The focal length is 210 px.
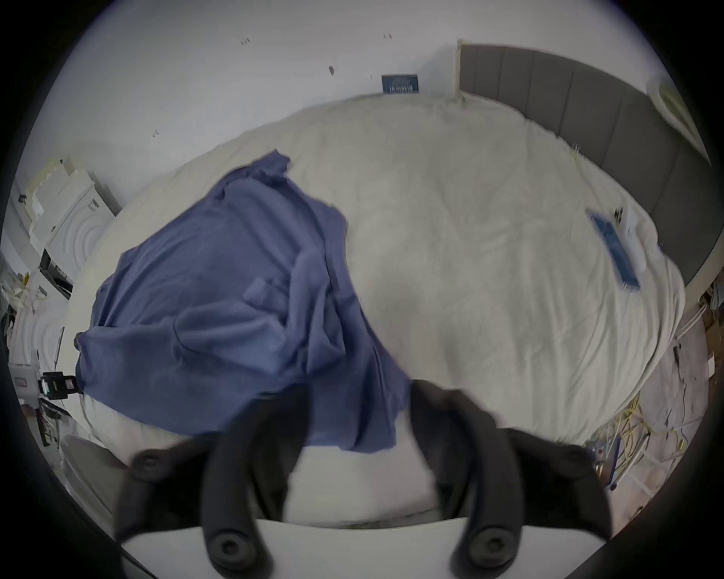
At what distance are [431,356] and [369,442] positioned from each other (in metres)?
0.084

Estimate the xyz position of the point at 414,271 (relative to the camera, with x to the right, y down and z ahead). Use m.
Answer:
(0.048, -0.018, 0.196)

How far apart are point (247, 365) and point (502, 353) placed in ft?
0.795

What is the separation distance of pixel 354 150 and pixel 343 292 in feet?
0.953

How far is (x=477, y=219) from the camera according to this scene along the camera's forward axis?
0.219 m

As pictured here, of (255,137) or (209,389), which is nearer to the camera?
(209,389)

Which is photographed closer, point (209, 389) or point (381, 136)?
point (209, 389)

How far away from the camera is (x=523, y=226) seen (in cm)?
20.8

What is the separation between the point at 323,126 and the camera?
1.508ft

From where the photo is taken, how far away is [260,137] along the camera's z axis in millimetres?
540

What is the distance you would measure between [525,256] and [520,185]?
145mm

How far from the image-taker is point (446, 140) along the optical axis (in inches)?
12.83

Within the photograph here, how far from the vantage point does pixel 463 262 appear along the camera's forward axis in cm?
19.4

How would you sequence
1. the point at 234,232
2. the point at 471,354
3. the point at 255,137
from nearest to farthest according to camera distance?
the point at 471,354 < the point at 234,232 < the point at 255,137

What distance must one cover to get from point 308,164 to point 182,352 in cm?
35.0

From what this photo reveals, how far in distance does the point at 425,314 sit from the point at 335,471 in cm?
14.8

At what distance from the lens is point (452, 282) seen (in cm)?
18.6

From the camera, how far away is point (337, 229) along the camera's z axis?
8.95 inches

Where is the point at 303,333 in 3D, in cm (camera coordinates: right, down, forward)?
(-5.7, 4.2, 19.8)

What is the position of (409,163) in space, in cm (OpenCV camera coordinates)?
(7.3, -19.6, 29.0)

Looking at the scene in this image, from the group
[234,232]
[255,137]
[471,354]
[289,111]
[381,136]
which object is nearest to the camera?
[471,354]

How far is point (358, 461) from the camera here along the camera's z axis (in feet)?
0.420

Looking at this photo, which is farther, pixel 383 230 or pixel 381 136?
pixel 381 136
